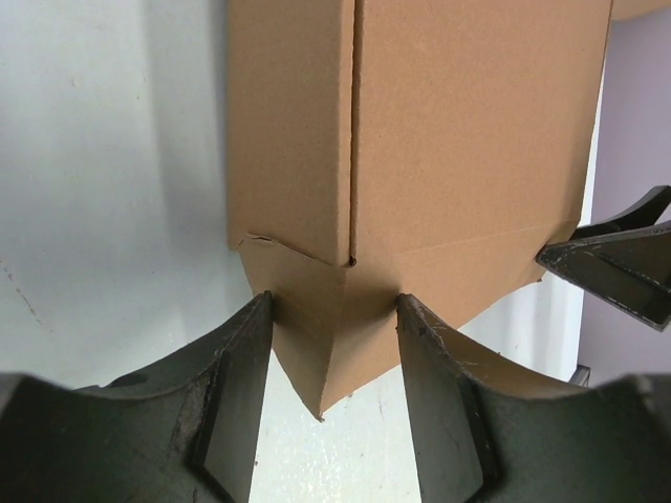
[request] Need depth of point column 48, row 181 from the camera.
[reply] Looks like 11.7 centimeters.
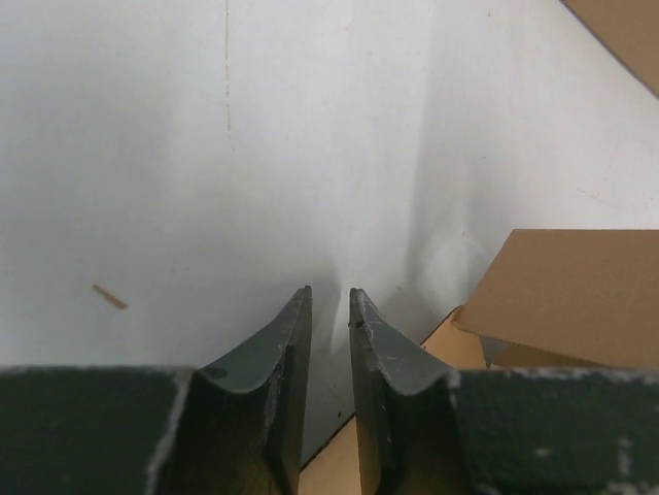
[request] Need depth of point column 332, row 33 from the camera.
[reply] Looks like 16.9 centimeters.
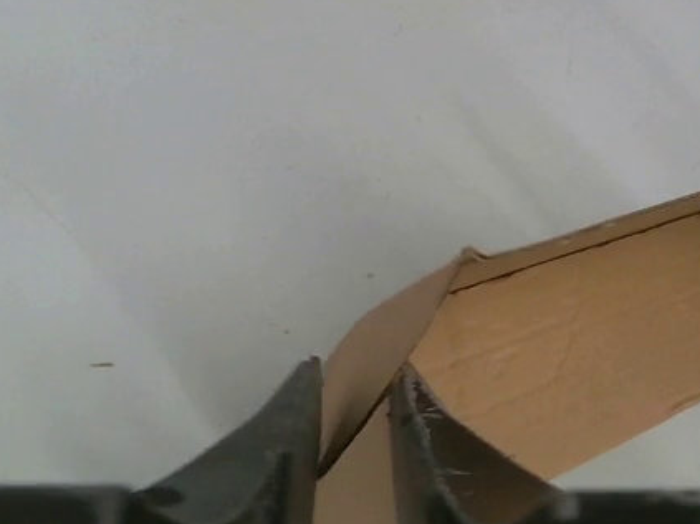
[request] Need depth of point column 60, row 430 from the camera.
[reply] Looks like 31.5 centimeters.
